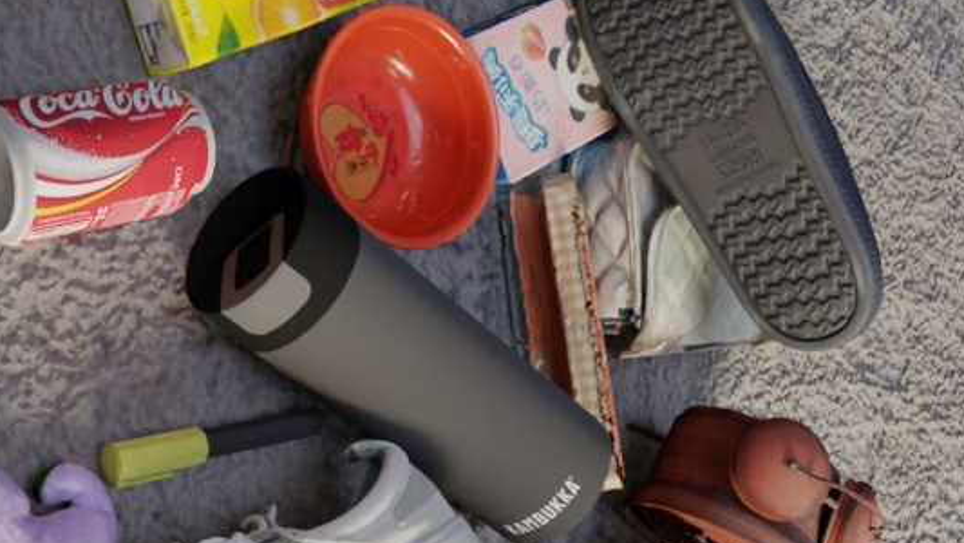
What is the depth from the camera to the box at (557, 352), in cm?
96.2
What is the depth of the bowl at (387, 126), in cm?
88.5
